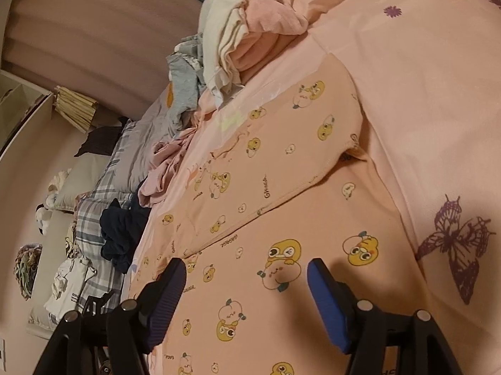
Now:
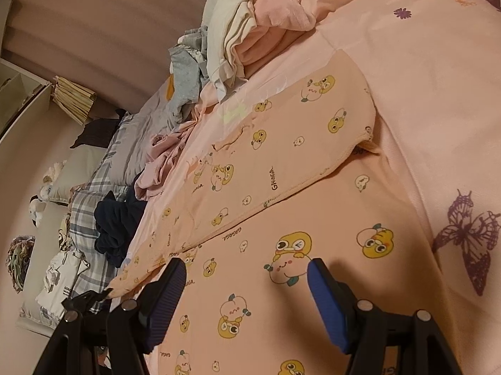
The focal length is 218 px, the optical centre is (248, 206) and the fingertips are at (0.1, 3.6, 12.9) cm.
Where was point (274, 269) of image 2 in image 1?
[266, 275]
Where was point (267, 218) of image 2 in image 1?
[260, 226]
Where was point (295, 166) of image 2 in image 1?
[286, 174]
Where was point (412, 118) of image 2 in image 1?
[400, 121]
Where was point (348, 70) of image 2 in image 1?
[337, 75]
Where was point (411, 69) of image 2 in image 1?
[400, 70]
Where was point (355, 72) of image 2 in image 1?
[344, 77]
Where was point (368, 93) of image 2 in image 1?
[356, 98]
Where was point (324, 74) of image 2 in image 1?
[315, 79]
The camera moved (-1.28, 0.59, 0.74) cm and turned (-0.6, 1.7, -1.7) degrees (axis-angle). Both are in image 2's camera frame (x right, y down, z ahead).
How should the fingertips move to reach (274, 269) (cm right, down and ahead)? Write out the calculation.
In image 1: (266, 275)
Lens distortion: small
Corrected for the turn = (266, 275) rotated by (0.6, -1.7, 1.7) degrees = (257, 273)
Parallax in x = 257 - 274 = -17 px
Pixels from centre = 257 - 248 = 9 px
Depth = (focal length · move right - pixels from centre · move ahead) / parallax = (218 · (-1.28) - 9 · 0.74) / (-17) = (-279.04 - 6.66) / (-17) = -285.7 / (-17) = 16.8 cm
Right of the camera ≈ 2.1 cm
Down from the camera ≈ 5.1 cm
Offset = (right, down, depth) - fingertips = (2.1, 5.1, 16.8) - (0.1, 3.6, 12.9) = (2.0, 1.5, 3.9) cm
Between the fingers? no
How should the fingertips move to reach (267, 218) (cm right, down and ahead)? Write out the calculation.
In image 1: (260, 226)
Lens distortion: small
Corrected for the turn = (260, 226) rotated by (0.6, -1.7, 1.7) degrees = (253, 224)
Parallax in x = 253 - 267 = -14 px
Pixels from centre = 253 - 248 = 5 px
Depth = (focal length · move right - pixels from centre · move ahead) / parallax = (218 · (-1.28) - 5 · 0.74) / (-14) = (-279.04 - 3.7) / (-14) = -282.74 / (-14) = 20.2 cm
Right of the camera = (x - centre x) · depth / focal length = (267 - 248) · 20.2 / 218 = 1.8 cm
Down from the camera = (y - centre y) · depth / focal length = (218 - 206) · 20.2 / 218 = 1.1 cm
Offset = (right, down, depth) - fingertips = (1.8, 1.1, 20.2) - (0.1, 3.6, 12.9) = (1.7, -2.5, 7.3) cm
Between the fingers? no
